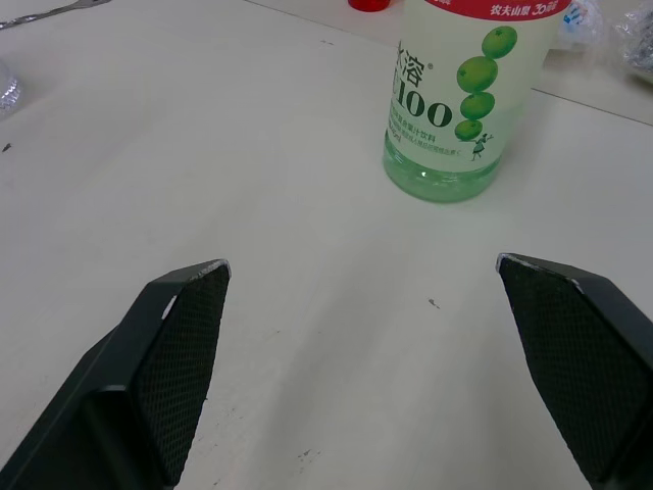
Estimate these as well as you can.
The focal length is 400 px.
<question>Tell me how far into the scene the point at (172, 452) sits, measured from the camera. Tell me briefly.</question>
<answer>Roughly 6.7 cm.</answer>
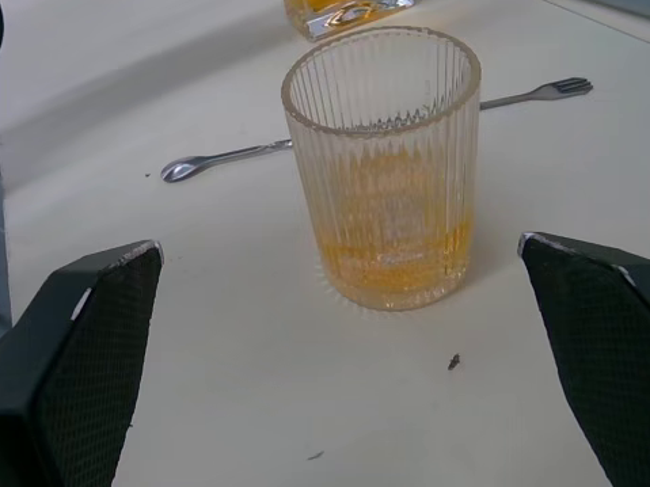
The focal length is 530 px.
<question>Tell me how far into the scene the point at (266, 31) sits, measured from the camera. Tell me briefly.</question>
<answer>Roughly 41.0 cm.</answer>
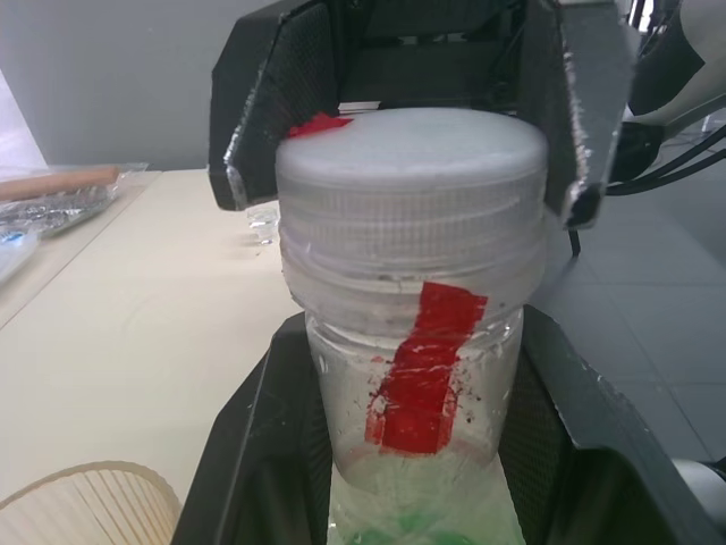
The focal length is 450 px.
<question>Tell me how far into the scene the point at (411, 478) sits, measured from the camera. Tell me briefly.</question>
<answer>Roughly 6.8 cm.</answer>
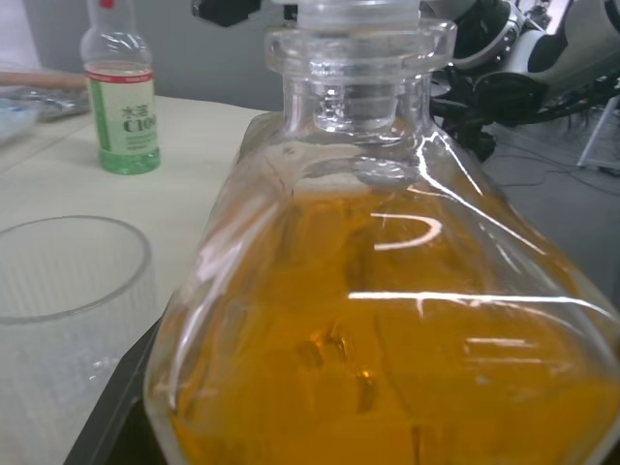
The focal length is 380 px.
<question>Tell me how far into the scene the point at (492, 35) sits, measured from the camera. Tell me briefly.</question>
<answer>Roughly 32.5 cm.</answer>
